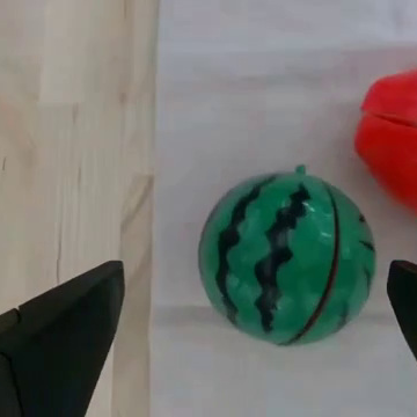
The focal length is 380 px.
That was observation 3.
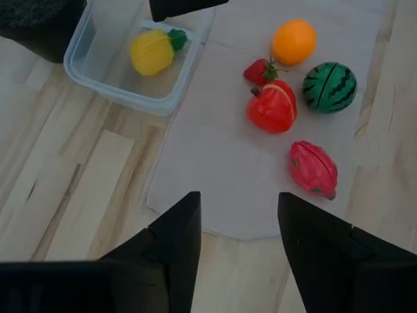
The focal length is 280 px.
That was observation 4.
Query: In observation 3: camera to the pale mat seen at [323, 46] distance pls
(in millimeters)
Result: 175 mm from the camera.
